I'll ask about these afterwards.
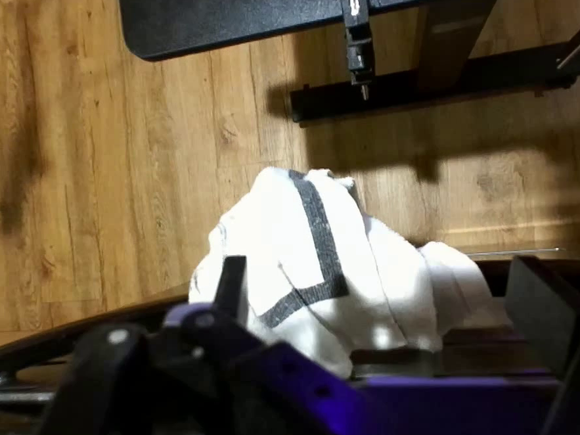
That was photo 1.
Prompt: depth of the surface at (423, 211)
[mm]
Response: ~1117 millimeters

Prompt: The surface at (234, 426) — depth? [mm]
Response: ~101 millimeters

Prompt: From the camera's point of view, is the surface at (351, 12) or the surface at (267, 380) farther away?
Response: the surface at (351, 12)

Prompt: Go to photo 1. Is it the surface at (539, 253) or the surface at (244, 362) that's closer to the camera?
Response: the surface at (244, 362)

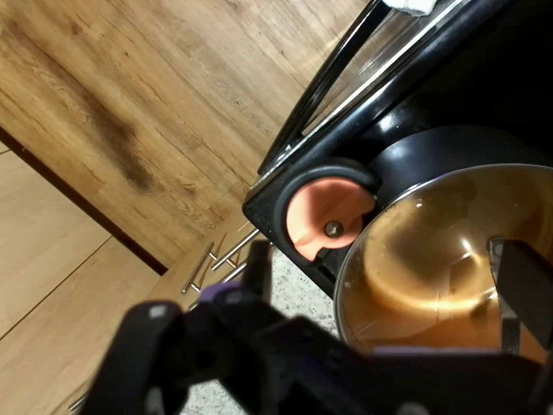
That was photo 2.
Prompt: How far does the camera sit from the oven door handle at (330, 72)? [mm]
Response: ~464 millimeters

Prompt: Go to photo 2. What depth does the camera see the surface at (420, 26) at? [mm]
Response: ~414 millimeters

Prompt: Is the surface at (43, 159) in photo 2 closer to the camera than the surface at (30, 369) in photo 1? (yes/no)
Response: no

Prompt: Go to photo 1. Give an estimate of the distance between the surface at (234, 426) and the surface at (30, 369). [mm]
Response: ~322 millimeters

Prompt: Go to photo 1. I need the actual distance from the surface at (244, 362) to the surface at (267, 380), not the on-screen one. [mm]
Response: ~7 millimeters

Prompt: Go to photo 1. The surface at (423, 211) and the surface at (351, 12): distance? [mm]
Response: ~820 millimeters

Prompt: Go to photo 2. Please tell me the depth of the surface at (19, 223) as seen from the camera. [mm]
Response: ~1269 millimeters

